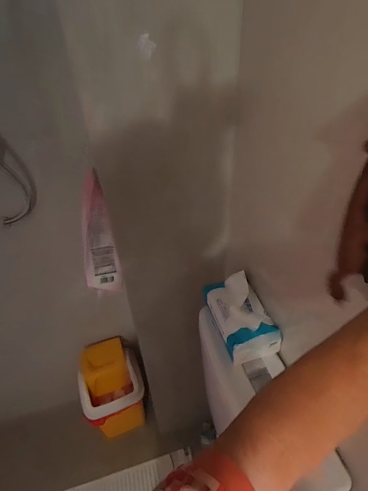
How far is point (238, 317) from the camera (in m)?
0.528
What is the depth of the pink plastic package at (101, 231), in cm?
64.5
